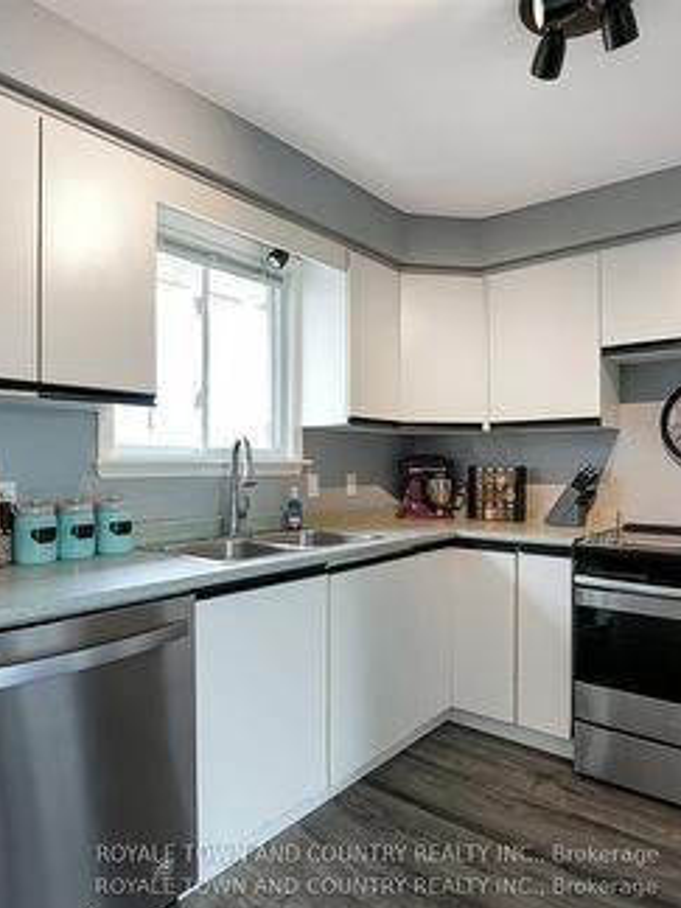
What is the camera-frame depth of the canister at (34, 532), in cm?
177.8
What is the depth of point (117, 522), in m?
1.967
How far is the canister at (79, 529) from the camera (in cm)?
187.1
